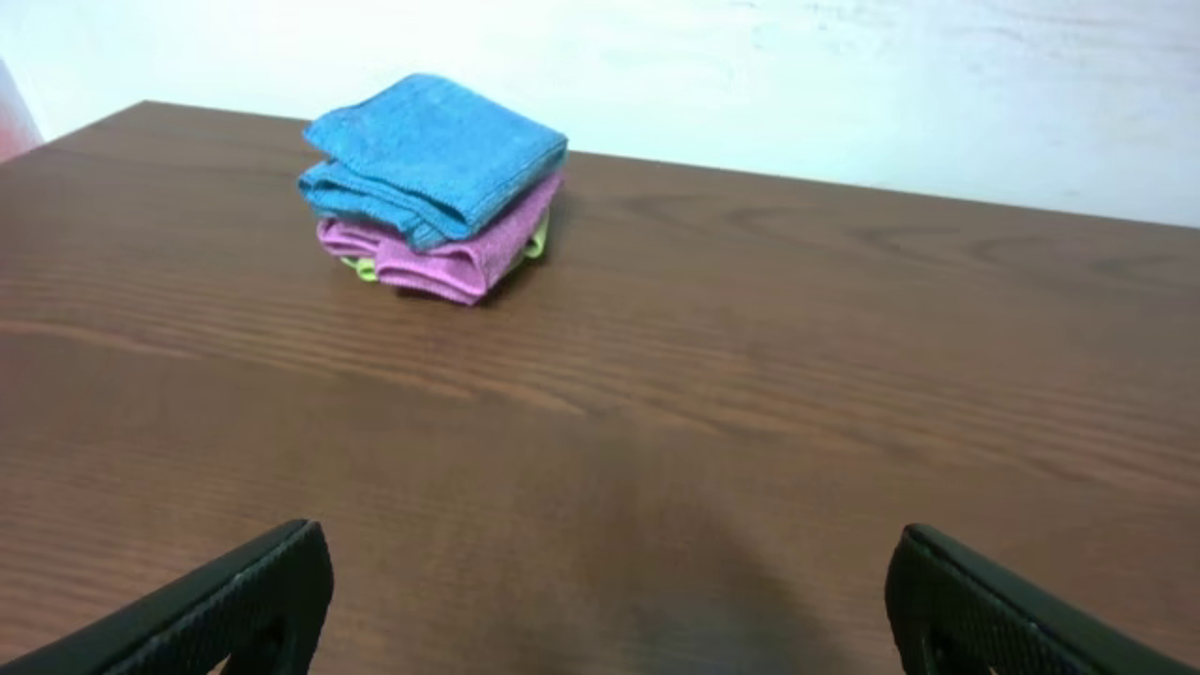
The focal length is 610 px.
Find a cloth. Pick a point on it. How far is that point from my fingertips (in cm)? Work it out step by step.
Where the fingertips would meet: pixel (598, 554), depth ≈ 9.5 cm
Cloth: pixel (435, 152), depth ≈ 37.6 cm
Ahead = object depth - fingertip depth = 37.6 - 9.5 = 28.1 cm
Right of the fingertips ≈ -10.4 cm
Down from the fingertips ≈ -14.9 cm
Total distance = sqrt(ahead^2 + right^2 + down^2) = sqrt(28.1^2 + (-10.4)^2 + (-14.9)^2) = 33.5 cm
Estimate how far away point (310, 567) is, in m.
0.09
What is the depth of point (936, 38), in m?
0.53
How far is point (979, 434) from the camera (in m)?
0.34
